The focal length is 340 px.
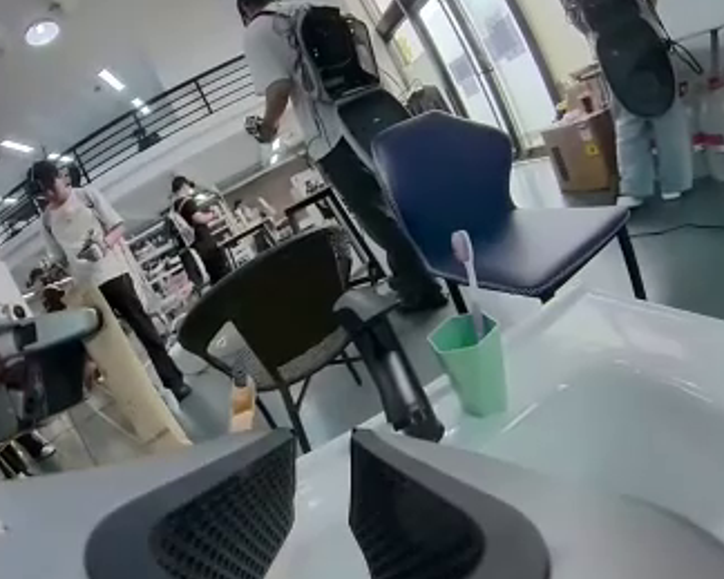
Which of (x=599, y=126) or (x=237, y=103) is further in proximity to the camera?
(x=237, y=103)

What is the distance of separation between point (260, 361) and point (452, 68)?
175.95 inches

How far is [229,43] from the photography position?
14.801 ft

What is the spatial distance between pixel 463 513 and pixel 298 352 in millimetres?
749

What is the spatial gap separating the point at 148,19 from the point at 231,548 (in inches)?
248.88

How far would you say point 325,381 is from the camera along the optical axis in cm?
147.2

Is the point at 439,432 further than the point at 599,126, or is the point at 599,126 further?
the point at 599,126

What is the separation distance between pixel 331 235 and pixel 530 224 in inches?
20.84

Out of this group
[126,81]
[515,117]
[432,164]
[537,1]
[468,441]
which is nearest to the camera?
[468,441]

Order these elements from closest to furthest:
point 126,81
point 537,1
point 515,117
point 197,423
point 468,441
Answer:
point 468,441, point 197,423, point 537,1, point 515,117, point 126,81

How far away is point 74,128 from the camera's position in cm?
393.2

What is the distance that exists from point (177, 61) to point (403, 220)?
570.4 centimetres

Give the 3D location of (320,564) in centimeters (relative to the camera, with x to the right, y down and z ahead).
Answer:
(-3.1, 24.3, 25.4)

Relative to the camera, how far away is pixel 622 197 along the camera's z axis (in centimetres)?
151.3

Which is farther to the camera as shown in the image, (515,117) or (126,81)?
(126,81)

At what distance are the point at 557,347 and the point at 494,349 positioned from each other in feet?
0.401

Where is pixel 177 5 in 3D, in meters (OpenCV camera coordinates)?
(-2.766, -4.369, 3.742)

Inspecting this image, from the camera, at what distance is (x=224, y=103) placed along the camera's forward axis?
4.660 metres

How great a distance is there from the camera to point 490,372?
12.26 inches

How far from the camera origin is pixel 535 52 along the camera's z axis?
260.7cm

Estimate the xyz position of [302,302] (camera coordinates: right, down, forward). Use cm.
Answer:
(-13.3, 3.1, 75.2)

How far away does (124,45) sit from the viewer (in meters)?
3.668

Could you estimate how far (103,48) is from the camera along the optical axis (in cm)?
352.0
